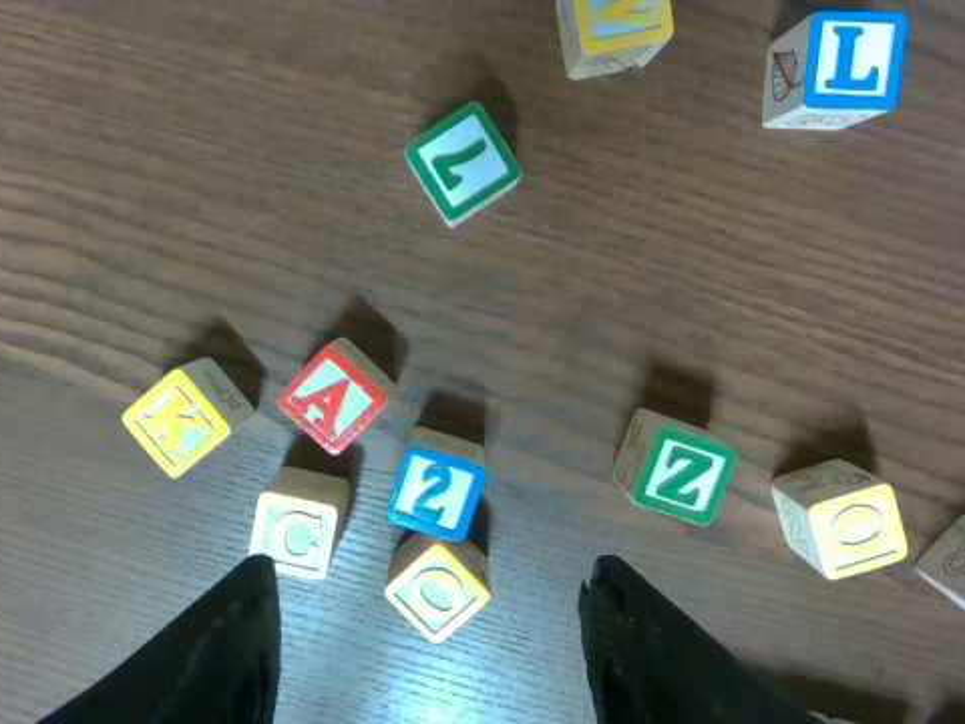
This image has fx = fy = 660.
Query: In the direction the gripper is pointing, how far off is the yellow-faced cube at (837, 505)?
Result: 0.112 metres
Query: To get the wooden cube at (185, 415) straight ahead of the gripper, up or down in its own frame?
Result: down
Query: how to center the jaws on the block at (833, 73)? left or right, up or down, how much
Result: 0.132 metres right, then 0.064 metres up
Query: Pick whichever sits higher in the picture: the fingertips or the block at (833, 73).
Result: the block at (833, 73)
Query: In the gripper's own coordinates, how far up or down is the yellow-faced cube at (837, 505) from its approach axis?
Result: 0.073 metres down
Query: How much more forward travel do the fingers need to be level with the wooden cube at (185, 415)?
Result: 0.130 metres
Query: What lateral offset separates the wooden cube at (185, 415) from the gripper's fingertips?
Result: 0.085 metres left
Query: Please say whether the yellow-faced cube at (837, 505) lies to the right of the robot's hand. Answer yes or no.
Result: yes
